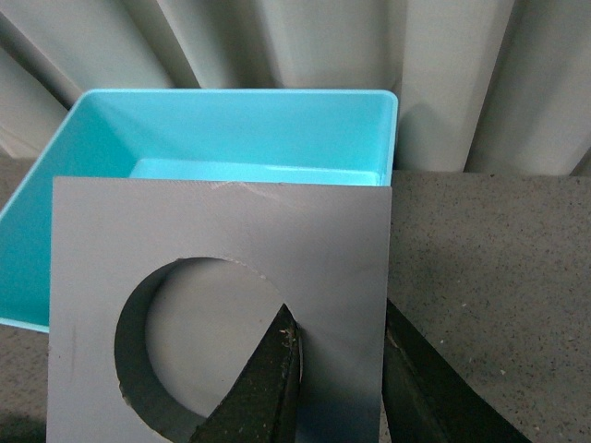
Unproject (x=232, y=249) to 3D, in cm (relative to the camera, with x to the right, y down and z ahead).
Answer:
(-1.5, 0.6, 8.9)

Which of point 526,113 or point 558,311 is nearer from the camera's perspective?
point 558,311

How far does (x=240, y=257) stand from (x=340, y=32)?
0.880ft

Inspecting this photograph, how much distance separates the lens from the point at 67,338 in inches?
3.84

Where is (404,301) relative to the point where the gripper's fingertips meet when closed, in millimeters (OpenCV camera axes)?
(86, 43, 218)

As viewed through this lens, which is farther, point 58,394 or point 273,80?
point 273,80

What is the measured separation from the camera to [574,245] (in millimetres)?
317

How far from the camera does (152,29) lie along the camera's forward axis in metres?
0.33

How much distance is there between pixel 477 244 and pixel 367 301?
0.949 ft

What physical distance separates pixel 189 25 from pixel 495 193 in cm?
31.5

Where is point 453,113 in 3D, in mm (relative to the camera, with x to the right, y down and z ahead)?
(136, -97, 315)

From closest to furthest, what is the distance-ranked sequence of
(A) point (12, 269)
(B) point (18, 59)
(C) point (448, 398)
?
(C) point (448, 398), (A) point (12, 269), (B) point (18, 59)

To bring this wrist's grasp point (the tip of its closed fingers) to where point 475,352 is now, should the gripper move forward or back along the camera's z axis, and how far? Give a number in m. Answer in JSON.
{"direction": "forward", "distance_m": 0.188}

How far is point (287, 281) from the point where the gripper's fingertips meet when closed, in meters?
0.02

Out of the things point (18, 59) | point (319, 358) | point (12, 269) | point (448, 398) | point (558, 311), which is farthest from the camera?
point (18, 59)

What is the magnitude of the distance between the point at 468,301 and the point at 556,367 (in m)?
0.07

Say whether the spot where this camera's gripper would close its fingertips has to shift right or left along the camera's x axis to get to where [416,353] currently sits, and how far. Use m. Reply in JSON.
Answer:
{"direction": "right", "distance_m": 0.017}

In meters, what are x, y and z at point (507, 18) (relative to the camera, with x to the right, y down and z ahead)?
(0.140, -0.137, 0.241)

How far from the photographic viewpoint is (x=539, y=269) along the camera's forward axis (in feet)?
1.02

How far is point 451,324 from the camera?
0.30m

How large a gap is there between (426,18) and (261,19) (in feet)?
0.43

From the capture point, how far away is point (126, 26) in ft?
1.03

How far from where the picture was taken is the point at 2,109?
1.285ft

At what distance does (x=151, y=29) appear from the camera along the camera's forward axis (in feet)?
1.07

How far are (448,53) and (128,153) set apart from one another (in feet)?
1.19

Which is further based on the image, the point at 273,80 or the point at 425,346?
the point at 273,80

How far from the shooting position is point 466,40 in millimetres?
253
